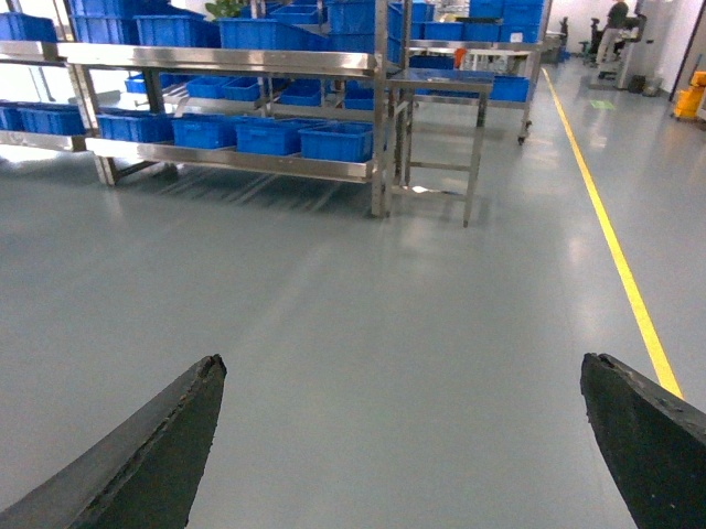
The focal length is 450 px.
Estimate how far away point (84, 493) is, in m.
0.062
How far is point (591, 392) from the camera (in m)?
0.097
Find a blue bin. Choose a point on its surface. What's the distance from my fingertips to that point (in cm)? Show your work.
Where the fingertips would meet: at (400, 374), depth ≈ 10.1 cm
Blue bin: at (339, 142), depth ≈ 236.3 cm
Ahead = object depth - fingertip depth = 236.3 - 10.1 = 226.2 cm
Right of the fingertips ≈ -12.5 cm
Down from the fingertips ≈ -72.7 cm
Total distance = √(ahead² + right² + down²) = √(226.2² + (-12.5)² + (-72.7)²) = 237.9 cm
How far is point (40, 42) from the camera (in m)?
2.513
